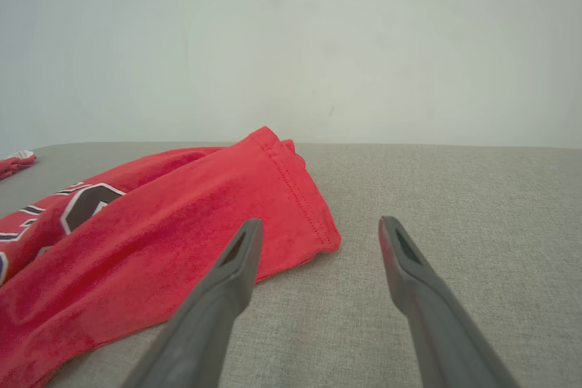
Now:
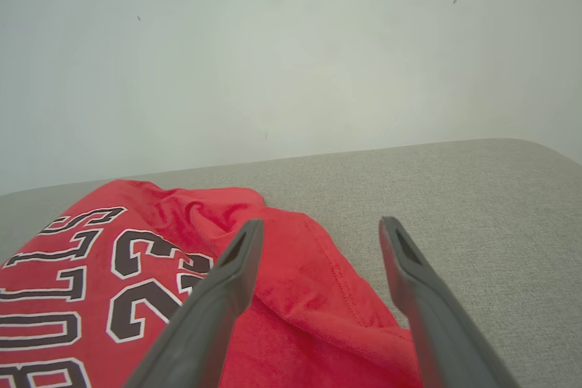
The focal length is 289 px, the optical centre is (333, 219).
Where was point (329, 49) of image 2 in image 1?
[428, 16]
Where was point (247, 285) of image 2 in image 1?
on the gripper
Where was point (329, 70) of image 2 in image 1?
[422, 42]
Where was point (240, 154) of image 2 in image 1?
[302, 130]
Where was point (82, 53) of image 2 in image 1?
out of view
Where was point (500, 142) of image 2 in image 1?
out of view
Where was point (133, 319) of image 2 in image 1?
hidden
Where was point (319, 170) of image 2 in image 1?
[408, 166]
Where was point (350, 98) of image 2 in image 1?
[440, 79]
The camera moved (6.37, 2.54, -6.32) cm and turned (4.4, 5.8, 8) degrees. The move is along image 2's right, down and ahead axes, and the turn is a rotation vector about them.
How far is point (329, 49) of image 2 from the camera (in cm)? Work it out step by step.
In image 1: (428, 16)
Lens distortion: small
Corrected for the turn = (428, 16) rotated by (-4.4, -5.8, -8) degrees = (367, 43)
Shift in x = 367 - 329 = 38 px
Pixels from centre = 367 - 333 = 34 px
Depth = (focal length · move right - pixels from centre · move ahead) / shift = (289 · 6.37 - 34 · (-6.32)) / 38 = (1840.93 - (-214.88)) / 38 = 2055.81 / 38 = 54.1 cm
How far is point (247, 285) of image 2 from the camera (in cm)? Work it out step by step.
In image 1: it moves with the camera, so can't triangulate
Depth ≈ 8.9 cm
